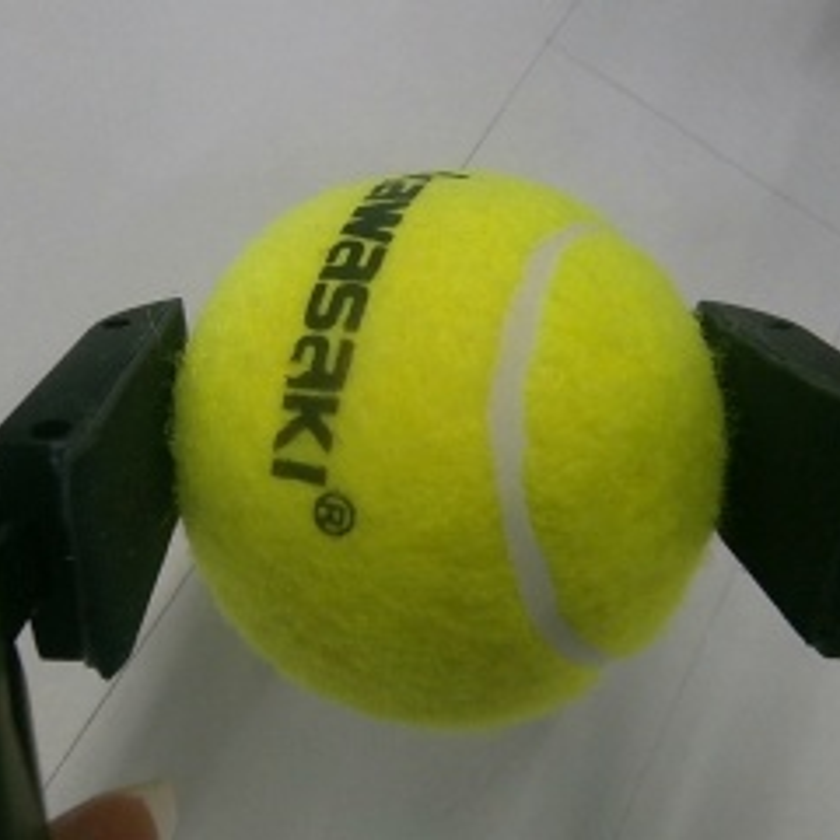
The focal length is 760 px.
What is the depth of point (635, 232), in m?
0.173
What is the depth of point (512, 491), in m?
0.075
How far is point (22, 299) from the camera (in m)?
0.144
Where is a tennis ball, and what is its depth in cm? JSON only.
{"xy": [446, 425], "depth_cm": 7.5}
